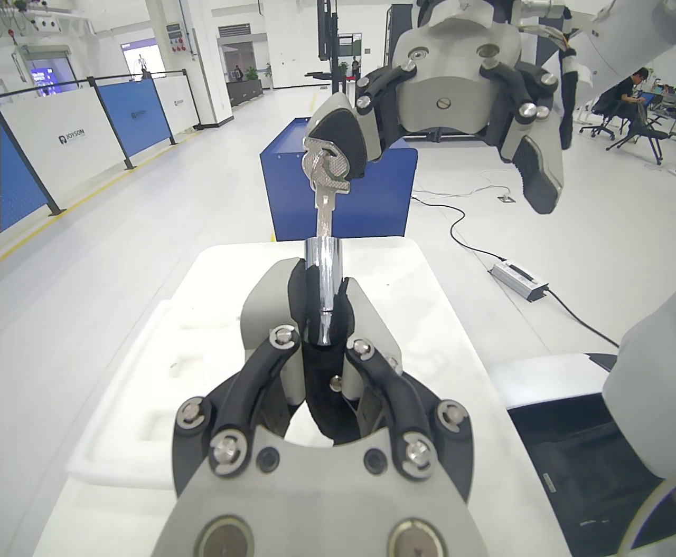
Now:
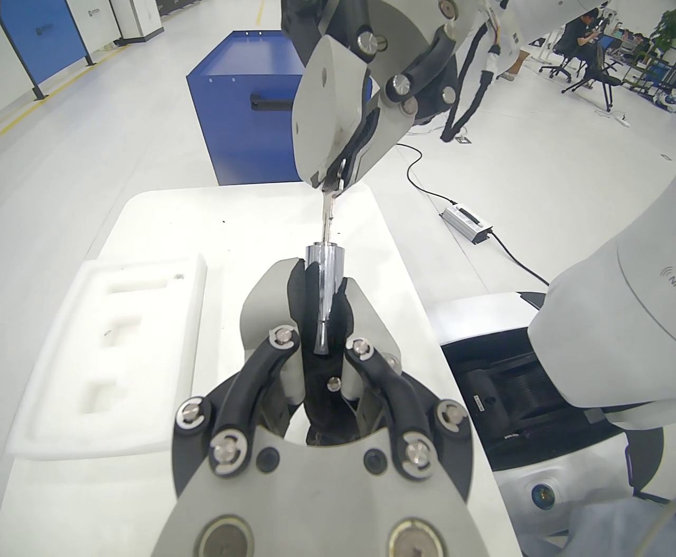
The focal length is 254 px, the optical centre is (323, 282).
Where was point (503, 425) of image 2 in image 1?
[578, 509]
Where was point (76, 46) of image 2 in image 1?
[163, 128]
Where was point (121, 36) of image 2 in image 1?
[199, 122]
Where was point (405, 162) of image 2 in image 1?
[448, 221]
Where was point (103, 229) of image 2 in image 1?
[170, 278]
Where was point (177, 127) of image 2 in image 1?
[240, 195]
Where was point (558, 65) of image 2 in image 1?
[599, 125]
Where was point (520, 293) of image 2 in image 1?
[589, 354]
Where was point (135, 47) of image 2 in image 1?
[210, 131]
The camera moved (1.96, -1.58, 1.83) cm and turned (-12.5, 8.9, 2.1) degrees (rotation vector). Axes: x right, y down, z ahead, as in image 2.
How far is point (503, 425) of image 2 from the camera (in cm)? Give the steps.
Match in image 1: (578, 509)
Lens distortion: too large to triangulate
Depth ≈ 60.7 cm
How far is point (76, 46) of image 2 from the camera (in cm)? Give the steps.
Match in image 1: (163, 128)
Lens distortion: too large to triangulate
Depth ≈ 314.5 cm
